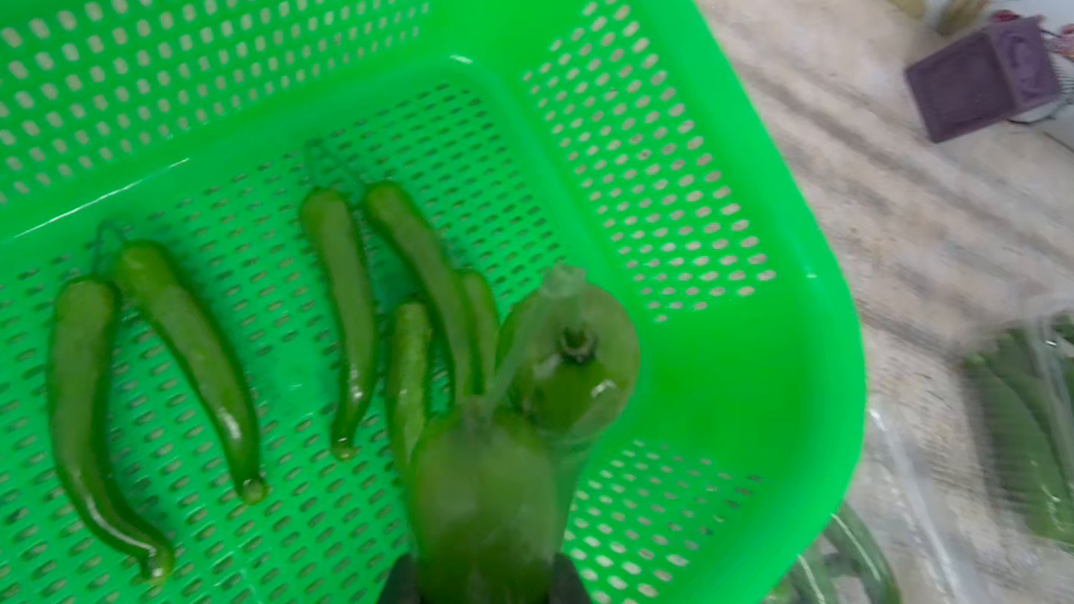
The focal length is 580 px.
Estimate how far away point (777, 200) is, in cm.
22.2
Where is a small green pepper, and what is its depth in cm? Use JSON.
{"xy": [86, 304], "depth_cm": 20.1}
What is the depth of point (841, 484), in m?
0.20
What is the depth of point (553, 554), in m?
0.09
